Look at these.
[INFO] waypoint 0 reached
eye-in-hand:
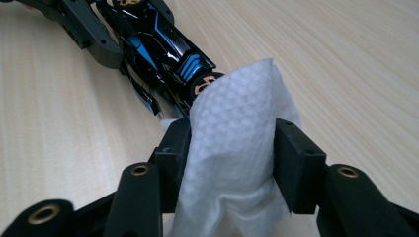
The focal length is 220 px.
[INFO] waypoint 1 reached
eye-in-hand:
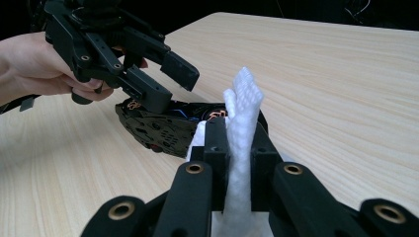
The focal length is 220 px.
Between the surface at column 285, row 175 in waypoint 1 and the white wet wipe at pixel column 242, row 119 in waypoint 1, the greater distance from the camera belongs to the white wet wipe at pixel column 242, row 119 in waypoint 1.
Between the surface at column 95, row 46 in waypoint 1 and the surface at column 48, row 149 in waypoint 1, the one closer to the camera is the surface at column 95, row 46 in waypoint 1.
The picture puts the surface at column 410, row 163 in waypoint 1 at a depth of 17 centimeters.
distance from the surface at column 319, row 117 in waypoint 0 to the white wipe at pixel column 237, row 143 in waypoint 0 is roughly 12 centimeters
